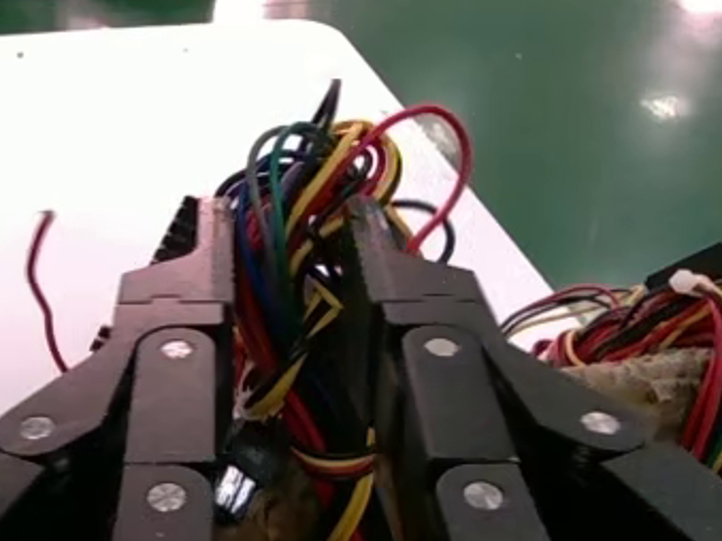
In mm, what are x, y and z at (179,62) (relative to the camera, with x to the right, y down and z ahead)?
(-180, -206, 896)

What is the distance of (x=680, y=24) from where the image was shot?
9.770ft

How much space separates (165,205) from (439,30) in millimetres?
2169

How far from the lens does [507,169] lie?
2198 mm

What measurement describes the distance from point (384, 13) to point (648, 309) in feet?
8.664

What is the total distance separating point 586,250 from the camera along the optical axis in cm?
199.2

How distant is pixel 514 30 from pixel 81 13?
1.264 metres

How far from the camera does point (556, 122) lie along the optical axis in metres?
2.399

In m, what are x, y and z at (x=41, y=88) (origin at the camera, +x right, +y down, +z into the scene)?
(-0.296, -0.169, 0.822)

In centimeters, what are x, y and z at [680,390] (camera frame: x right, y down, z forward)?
(7.4, 2.8, 23.4)

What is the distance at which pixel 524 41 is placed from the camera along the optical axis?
2.756 meters

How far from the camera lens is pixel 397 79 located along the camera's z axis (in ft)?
8.100

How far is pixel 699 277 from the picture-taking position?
251mm

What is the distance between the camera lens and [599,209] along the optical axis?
2.113 m

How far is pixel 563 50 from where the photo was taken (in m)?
2.734
